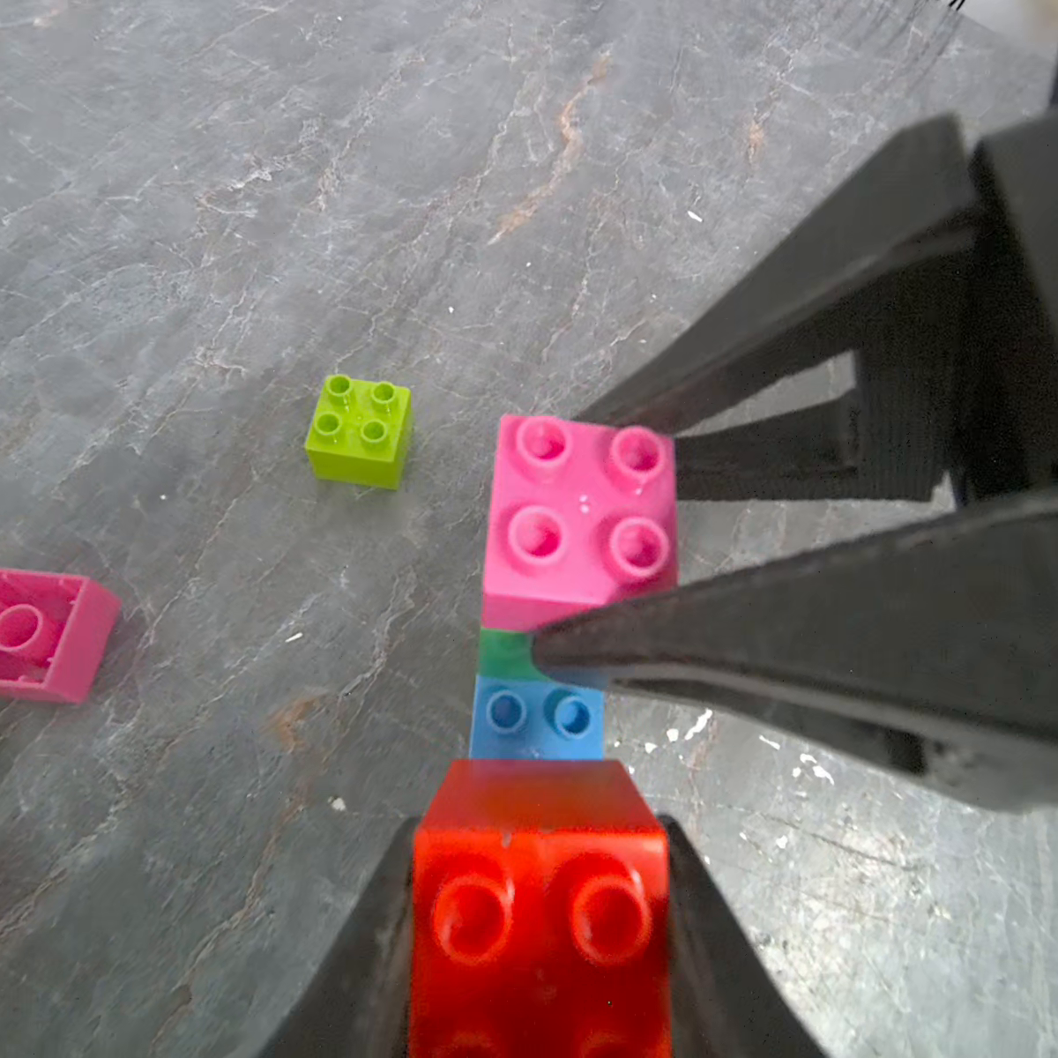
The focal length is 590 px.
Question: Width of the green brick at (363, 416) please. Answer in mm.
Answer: 35 mm

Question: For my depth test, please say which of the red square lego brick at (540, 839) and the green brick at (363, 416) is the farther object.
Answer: the green brick

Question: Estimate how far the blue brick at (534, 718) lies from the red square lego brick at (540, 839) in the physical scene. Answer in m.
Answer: 0.05 m

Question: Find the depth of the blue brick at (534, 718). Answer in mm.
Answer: 125 mm

